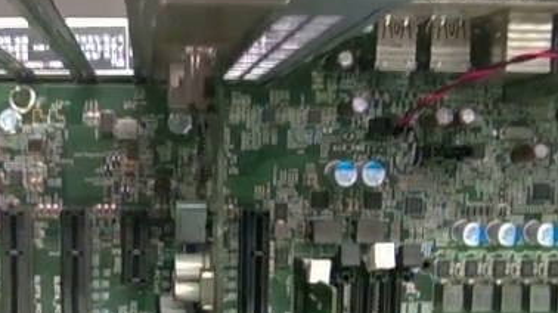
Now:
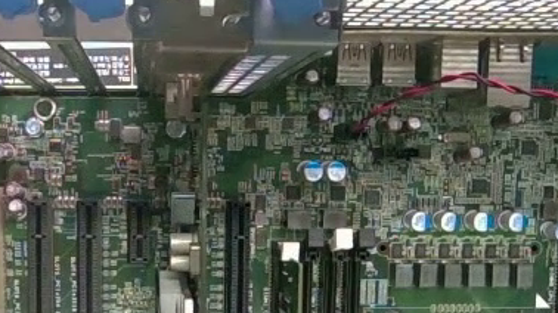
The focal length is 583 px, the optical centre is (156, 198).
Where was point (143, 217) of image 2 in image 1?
[141, 229]
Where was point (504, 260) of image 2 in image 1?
out of view
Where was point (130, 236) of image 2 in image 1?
[125, 252]
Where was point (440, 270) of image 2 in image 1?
[496, 293]
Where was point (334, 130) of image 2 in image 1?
[369, 125]
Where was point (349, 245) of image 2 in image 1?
[390, 264]
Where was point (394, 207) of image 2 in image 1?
[440, 217]
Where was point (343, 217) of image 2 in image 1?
[380, 229]
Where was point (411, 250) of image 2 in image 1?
[460, 268]
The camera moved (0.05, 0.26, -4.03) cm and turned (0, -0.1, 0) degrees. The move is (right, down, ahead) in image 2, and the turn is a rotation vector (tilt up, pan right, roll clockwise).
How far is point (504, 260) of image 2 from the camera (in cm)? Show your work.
Match in image 1: out of view, so can't triangulate
Depth by eye ≈ 24.6 cm
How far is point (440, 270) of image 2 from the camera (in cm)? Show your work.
Match in image 1: (496, 293)
Lens distortion: small
Corrected for the turn = (496, 293) rotated by (0, 0.1, 0) degrees = (497, 293)
Disparity in x = 497 - 440 = 57 px
Pixels from centre = 497 - 156 = 341 px
Depth = (focal length * move right - pixels from centre * move ahead) / disparity = (583 * 0.05 - 341 * (-4.03)) / 57 = (29.15 - (-1374.23)) / 57 = 1403.38 / 57 = 24.6 cm
